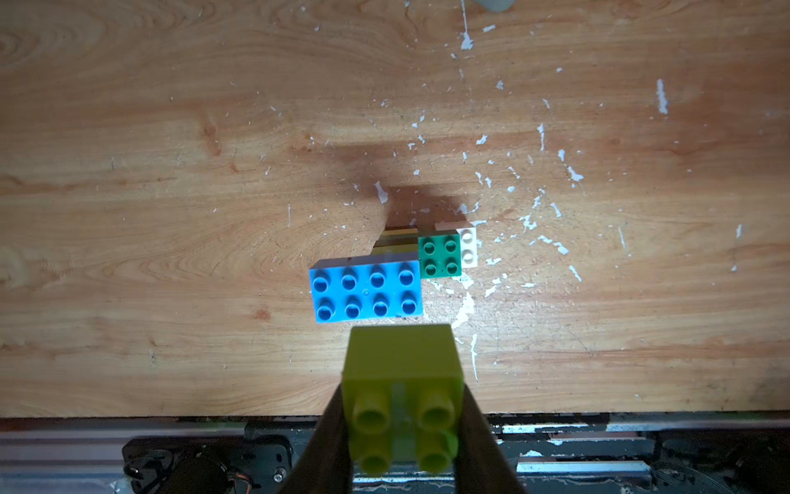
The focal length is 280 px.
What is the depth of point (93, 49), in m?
0.248
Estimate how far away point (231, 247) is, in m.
0.279
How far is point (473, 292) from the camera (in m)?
0.277
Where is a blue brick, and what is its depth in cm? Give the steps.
Location: (368, 287)
Edge pixels: (312, 291), (420, 283)
Size in the image = √((420 − 312)² + (291 − 283)²) = 108 px
True size ≈ 6.1 cm
Distance from the camera = focal length × true size / size in the image = 280 × 6.1 / 108 = 15.8 cm
